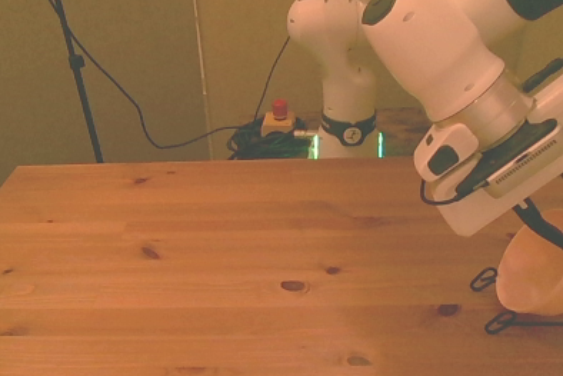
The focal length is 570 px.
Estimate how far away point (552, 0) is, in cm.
52.4
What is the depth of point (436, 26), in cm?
51.3
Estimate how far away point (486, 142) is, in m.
0.544
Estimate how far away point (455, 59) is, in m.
0.520
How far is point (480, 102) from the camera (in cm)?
52.8
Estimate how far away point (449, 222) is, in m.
0.601
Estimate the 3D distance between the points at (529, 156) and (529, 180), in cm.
2.6
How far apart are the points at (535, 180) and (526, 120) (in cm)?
6.4
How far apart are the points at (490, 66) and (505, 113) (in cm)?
4.6
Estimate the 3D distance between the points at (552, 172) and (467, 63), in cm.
14.6
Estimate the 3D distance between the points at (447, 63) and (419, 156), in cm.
11.0
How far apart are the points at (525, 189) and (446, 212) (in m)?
0.080
